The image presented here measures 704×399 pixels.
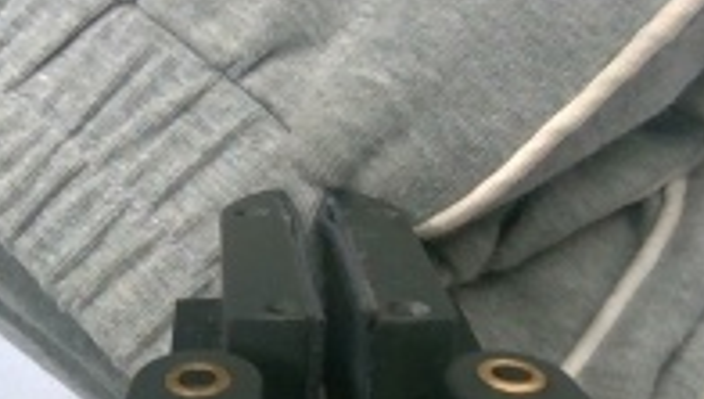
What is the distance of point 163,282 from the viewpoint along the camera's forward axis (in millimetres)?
105

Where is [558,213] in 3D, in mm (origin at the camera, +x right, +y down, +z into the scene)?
(27, 2, 109)

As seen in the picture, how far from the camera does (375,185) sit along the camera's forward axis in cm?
10.4

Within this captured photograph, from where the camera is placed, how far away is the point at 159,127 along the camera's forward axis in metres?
0.114

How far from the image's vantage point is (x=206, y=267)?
0.104 metres

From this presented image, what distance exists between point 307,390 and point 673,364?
6.5 cm

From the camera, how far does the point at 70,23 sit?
0.419 ft

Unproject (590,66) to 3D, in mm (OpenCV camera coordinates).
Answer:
(28, -15, 98)

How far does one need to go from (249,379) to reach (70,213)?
57mm

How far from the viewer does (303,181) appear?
107 millimetres

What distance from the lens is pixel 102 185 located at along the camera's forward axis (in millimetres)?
114

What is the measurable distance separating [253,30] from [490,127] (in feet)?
0.120

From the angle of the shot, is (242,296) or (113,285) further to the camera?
(113,285)

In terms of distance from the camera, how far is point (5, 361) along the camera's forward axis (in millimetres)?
133

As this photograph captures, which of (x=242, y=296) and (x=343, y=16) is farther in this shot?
(x=343, y=16)

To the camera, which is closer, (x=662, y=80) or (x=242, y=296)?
(x=242, y=296)
